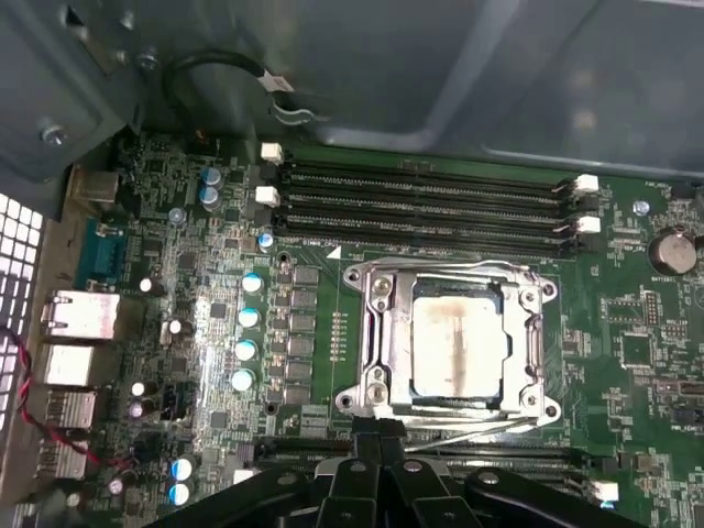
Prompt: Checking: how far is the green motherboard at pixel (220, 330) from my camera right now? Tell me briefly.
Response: Around 0.193 m.

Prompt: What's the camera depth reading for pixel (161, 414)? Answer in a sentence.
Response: Pixel (161, 414) sits about 0.175 m away.

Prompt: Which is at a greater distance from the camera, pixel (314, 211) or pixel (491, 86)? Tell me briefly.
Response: Pixel (314, 211), by depth.

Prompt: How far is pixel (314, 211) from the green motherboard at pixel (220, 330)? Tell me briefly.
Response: Somewhere around 0.068 m.

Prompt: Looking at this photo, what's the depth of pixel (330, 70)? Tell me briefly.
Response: Looks like 0.166 m.

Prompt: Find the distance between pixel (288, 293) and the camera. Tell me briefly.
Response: Approximately 0.198 m.

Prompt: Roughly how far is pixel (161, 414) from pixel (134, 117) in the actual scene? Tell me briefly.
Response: Straight line: 0.117 m.

